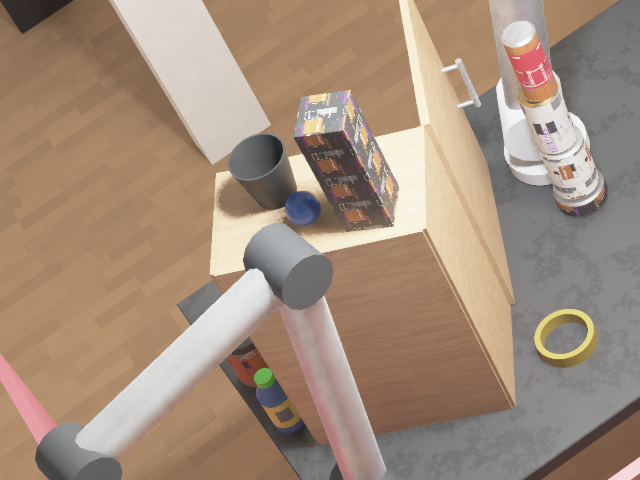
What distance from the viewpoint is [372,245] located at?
302.4cm

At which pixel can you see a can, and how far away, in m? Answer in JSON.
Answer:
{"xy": [572, 170], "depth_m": 3.433}

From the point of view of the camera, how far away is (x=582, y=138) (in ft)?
11.223

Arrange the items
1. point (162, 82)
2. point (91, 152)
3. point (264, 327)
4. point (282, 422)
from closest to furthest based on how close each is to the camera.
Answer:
1. point (264, 327)
2. point (282, 422)
3. point (162, 82)
4. point (91, 152)

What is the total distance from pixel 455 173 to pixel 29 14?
2.620 m

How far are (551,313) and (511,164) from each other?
0.302m

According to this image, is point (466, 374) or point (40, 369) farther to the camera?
point (40, 369)

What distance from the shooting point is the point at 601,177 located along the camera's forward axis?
11.490 feet

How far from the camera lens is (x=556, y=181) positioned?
346.5cm

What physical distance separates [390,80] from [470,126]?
150.6cm

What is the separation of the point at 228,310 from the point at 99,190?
237.6cm

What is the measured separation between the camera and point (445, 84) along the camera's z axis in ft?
11.247

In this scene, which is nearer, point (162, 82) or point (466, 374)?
point (466, 374)

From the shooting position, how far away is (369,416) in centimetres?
334.5

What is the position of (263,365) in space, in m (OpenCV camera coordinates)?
(-0.091, 0.201, 3.481)

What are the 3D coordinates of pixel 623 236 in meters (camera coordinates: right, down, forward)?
(0.483, -0.006, 3.455)

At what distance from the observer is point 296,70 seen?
17.069ft

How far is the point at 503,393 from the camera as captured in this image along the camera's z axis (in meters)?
3.293
